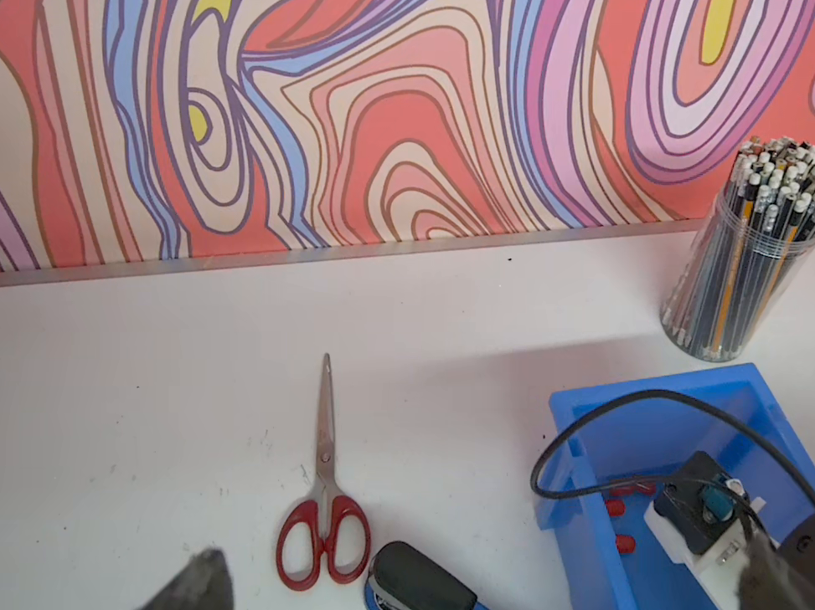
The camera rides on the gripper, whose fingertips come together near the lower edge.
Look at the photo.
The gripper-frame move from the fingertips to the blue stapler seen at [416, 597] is 4 centimetres to the left, 22 centimetres down and 15 centimetres forward.
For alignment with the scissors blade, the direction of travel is left.
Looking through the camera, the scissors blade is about 48 centimetres away.
